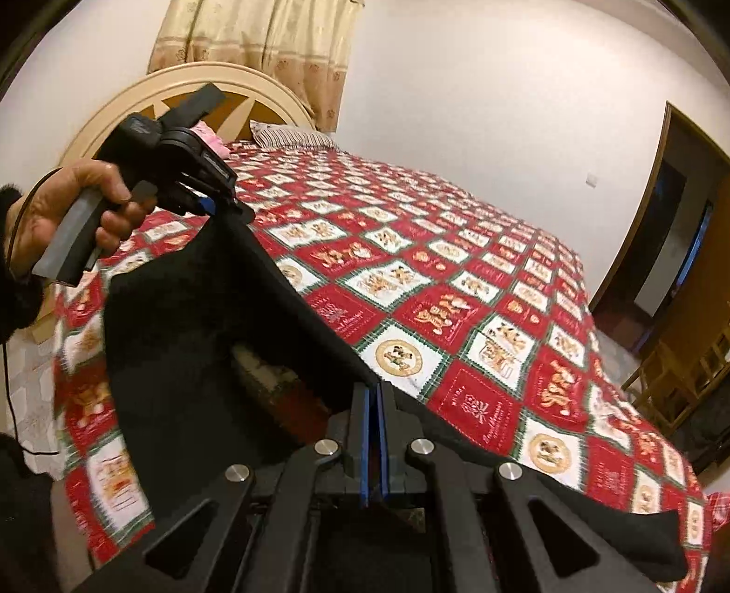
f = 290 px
So which is further, point [345, 466] or point [275, 391]?
A) point [275, 391]
B) point [345, 466]
A) point [275, 391]
Along the viewing direction, how far away is point [562, 257]?
A) 161cm
B) 313cm
C) 82cm
D) 42cm
C) 82cm
Find the depth of point [303, 82].
A) 154cm
B) 84cm
A) 154cm
is point [241, 158] more distant from the lens than point [462, 134]
A) No
B) Yes
A) No
How far into the scene is point [331, 192], counting from the camera?
A) 108cm
B) 156cm
C) 74cm
C) 74cm
In the actual world, point [241, 158] is how far from point [303, 82]?
A) 62cm
B) 111cm
B) 111cm
